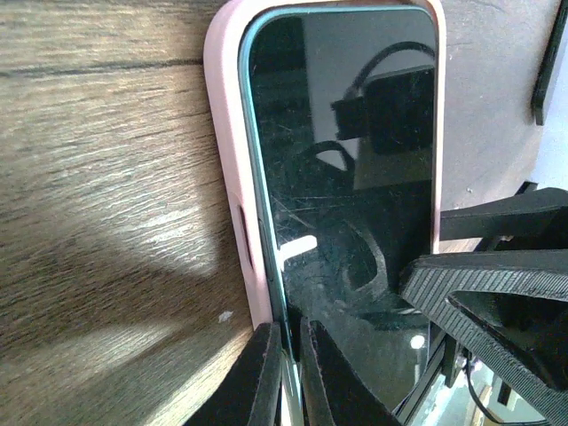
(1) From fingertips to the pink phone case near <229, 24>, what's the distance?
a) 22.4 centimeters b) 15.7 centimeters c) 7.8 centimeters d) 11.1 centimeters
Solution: c)
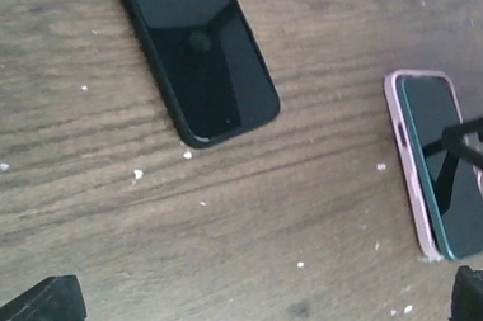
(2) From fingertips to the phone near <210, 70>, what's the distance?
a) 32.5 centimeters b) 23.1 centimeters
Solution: b)
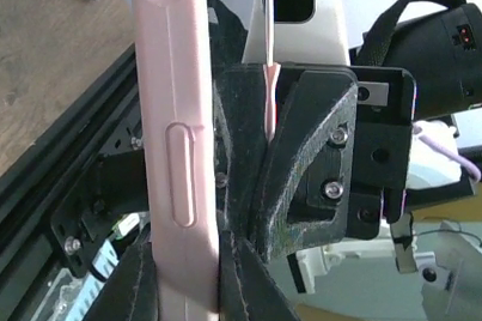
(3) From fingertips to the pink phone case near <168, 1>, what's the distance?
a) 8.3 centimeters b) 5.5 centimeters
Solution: b)
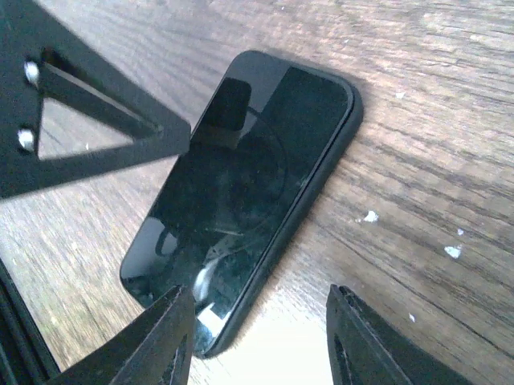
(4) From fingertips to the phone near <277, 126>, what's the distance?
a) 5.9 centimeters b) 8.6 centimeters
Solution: b)
